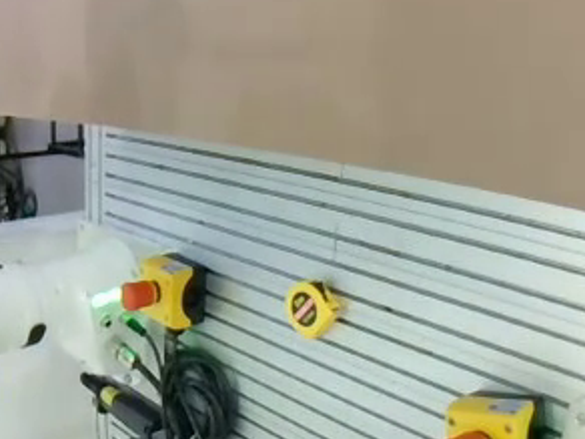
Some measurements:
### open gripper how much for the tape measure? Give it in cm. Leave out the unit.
6.2

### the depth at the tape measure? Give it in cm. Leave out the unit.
78.5

